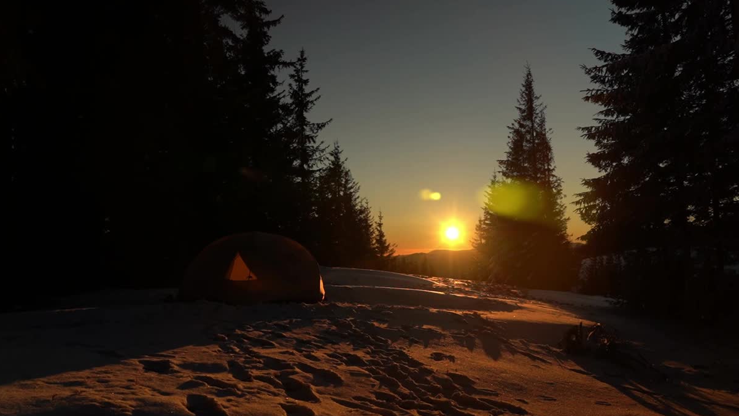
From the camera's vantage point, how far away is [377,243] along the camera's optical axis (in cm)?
4748

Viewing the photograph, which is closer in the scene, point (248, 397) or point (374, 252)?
point (248, 397)

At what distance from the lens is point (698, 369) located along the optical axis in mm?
7049

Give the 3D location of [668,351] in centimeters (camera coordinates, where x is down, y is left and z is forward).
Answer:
(261, -543, 801)

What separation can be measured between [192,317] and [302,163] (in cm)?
2105

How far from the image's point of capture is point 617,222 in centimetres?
1316

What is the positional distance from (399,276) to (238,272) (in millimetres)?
7805

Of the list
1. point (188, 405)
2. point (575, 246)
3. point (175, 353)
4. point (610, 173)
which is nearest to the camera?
point (188, 405)

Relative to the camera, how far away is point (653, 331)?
382 inches

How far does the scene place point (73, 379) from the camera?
370 cm

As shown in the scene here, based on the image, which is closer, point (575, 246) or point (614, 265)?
point (614, 265)

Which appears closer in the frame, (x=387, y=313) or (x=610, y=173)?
(x=387, y=313)

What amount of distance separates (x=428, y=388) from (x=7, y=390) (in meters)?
3.71

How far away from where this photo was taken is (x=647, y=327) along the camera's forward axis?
1007cm

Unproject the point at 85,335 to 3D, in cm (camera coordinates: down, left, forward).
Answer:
(163, 365, 547)

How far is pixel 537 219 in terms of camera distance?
26485 millimetres

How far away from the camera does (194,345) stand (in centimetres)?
530

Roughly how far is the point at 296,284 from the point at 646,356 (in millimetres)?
6636

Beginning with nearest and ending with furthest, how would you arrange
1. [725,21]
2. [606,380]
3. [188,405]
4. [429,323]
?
1. [188,405]
2. [606,380]
3. [429,323]
4. [725,21]

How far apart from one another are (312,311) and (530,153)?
80.5 feet

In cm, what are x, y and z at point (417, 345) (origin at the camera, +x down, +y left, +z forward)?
(202, -70, 640)

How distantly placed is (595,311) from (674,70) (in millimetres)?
7249

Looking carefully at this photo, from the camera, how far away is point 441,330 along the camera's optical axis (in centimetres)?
752
